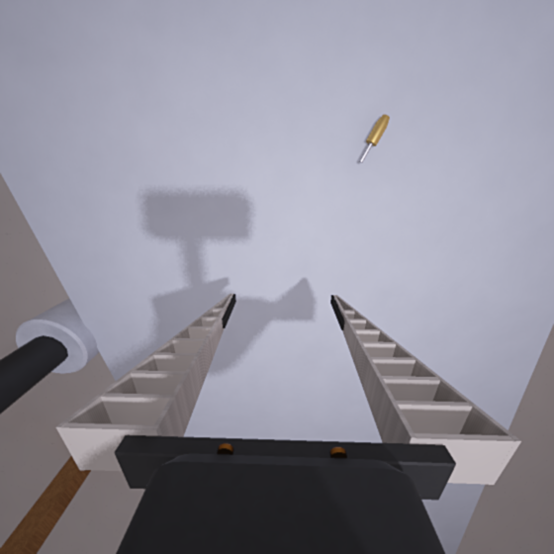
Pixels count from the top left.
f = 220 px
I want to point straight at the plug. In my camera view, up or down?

Up

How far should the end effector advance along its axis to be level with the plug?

Approximately 75 mm

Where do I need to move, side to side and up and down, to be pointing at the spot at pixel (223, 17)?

Left: 52 mm and up: 215 mm

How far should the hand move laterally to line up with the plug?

Right: 84 mm

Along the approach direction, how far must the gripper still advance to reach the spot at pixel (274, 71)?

Approximately 83 mm

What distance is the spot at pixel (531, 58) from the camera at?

Approximately 190 mm

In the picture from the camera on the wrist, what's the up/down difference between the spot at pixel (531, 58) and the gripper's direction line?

Up: 188 mm

